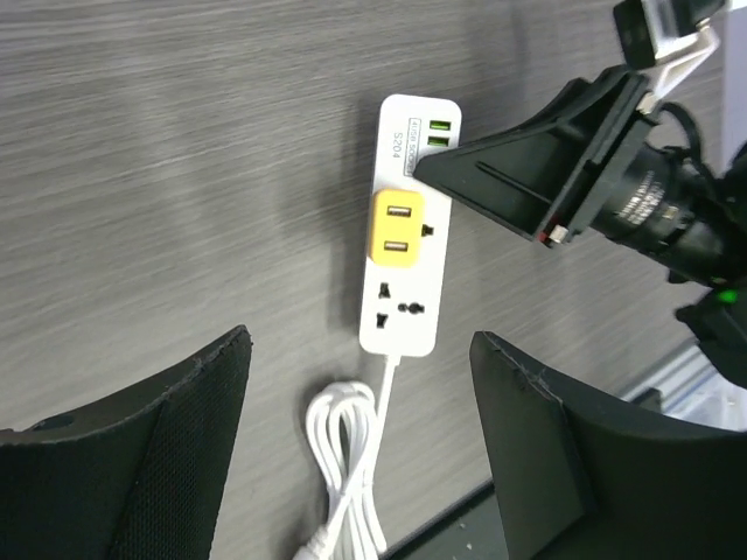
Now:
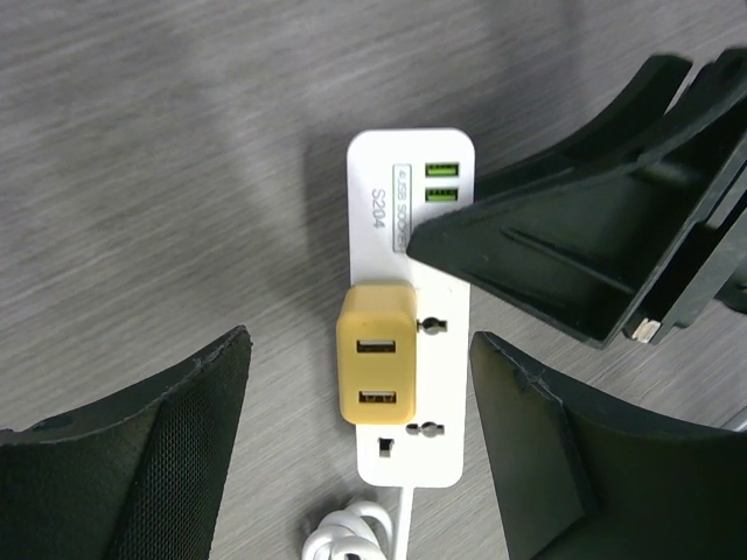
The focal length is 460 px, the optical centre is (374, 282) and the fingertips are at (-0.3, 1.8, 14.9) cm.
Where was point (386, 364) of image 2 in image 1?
[404, 225]
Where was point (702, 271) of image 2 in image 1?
[590, 194]
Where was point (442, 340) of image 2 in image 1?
[429, 241]
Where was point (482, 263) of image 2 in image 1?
[461, 184]
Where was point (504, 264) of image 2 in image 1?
[475, 185]
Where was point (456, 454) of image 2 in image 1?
[431, 328]
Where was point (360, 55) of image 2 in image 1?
[389, 53]
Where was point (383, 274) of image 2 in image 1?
[396, 186]
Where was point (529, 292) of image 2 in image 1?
[489, 203]
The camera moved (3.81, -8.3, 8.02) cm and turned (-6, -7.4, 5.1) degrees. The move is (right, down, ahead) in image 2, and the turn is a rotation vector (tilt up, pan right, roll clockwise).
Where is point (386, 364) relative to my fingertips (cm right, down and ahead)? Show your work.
Match in image 1: (404, 225)
Lens distortion: small
Corrected for the turn = (404, 225) rotated by (6, 7.4, -5.1) degrees = (458, 169)
Parallax in y = 169 − 364 = -195 px
Pixels from centre = 169 − 282 = -113 px
Depth = (focal length × move down − pixels from centre × move ahead) / parallax = (460 × (-8.3) − (-113) × 8.02) / (-195) = (-3818 − (-906.26)) / (-195) = -2911.74 / (-195) = 14.9 cm
Right of the camera = (x − centre x) × depth / focal length = (386 − 374) × 14.9 / 460 = 0.4 cm
Down from the camera = (y − centre y) × depth / focal length = (364 − 282) × 14.9 / 460 = 2.7 cm
From the fingertips = (right, down, depth) − fingertips = (0.4, 2.7, 14.9) − (-0.3, 1.8, 14.9) = (0.7, 0.9, 0.0) cm
Would closing now pinch that exact spot? yes
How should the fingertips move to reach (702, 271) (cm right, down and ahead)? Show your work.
Match in image 1: (590, 194)
Lens distortion: small
Corrected for the turn = (590, 194) rotated by (6, 7.4, -5.1) degrees = (663, 110)
Parallax in y = 110 − 271 = -161 px
Pixels from centre = 110 − 282 = -172 px
Depth = (focal length × move down − pixels from centre × move ahead) / parallax = (460 × (-8.3) − (-172) × 8.02) / (-161) = (-3818 − (-1379.44)) / (-161) = -2438.56 / (-161) = 15.1 cm
Right of the camera ≈ 10.9 cm
Down from the camera ≈ -0.4 cm
From the fingertips = (right, down, depth) − fingertips = (10.9, -0.4, 15.1) − (-0.3, 1.8, 14.9) = (11.2, -2.2, 0.2) cm
Would closing now pinch that exact spot? no
